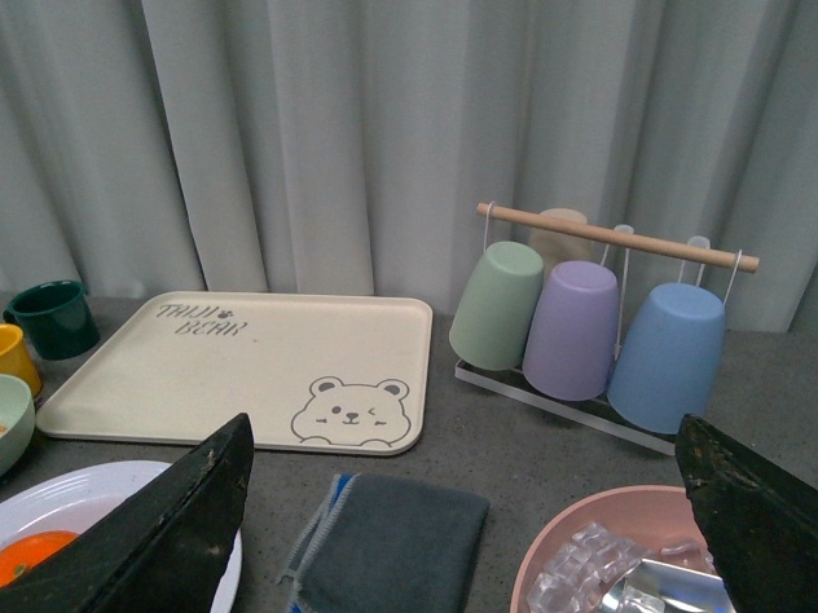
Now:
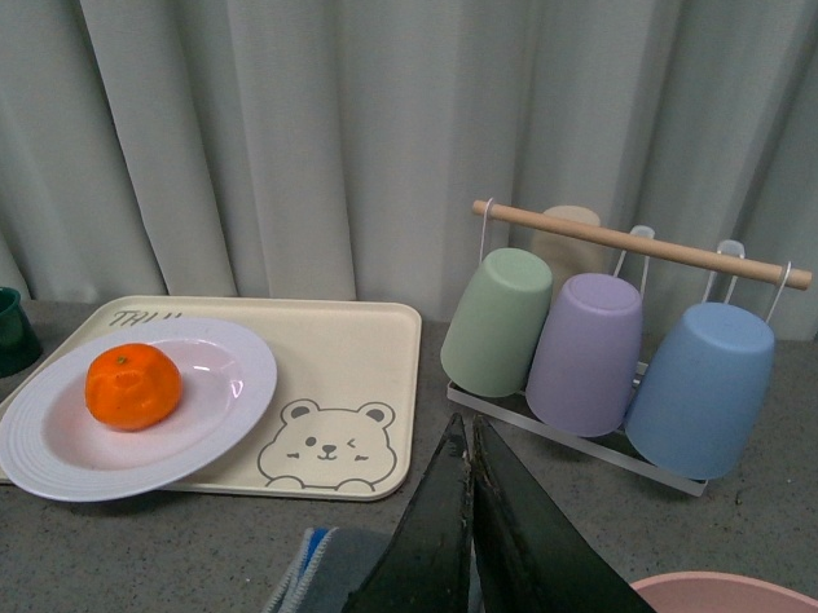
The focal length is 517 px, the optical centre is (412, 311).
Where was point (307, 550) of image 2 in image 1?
[336, 488]
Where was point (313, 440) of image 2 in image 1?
[339, 408]
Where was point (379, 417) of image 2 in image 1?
[396, 391]
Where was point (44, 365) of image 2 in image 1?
[102, 349]
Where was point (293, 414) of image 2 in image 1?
[320, 388]
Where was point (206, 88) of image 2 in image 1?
[248, 109]
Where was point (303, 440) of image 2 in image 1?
[330, 408]
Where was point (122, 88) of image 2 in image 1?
[179, 109]
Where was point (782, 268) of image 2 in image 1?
[734, 255]
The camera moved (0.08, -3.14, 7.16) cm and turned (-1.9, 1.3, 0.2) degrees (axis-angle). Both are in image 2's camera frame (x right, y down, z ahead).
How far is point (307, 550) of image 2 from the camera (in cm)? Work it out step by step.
Same point in image 1: (336, 488)
Lens distortion: small
With the camera's turn undone = (336, 488) rotated by (1.9, -1.3, -0.2) degrees = (325, 470)
Parallax in y = 470 − 550 = -80 px
Pixels from centre = 470 − 311 = 159 px
Depth = (focal length × move down − pixels from centre × move ahead) / parallax = (517 × (-3.14) − 159 × 7.16) / (-80) = (-1623.38 − 1138.44) / (-80) = -2761.82 / (-80) = 34.5 cm
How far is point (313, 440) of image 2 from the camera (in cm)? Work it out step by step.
Same point in image 1: (339, 408)
Lens distortion: small
With the camera's turn undone = (339, 408) rotated by (1.9, -1.3, -0.2) degrees = (328, 391)
Parallax in y = 391 − 440 = -49 px
Pixels from centre = 391 − 311 = 80 px
Depth = (focal length × move down − pixels from centre × move ahead) / parallax = (517 × (-3.14) − 80 × 7.16) / (-49) = (-1623.38 − 572.8) / (-49) = -2196.18 / (-49) = 44.8 cm
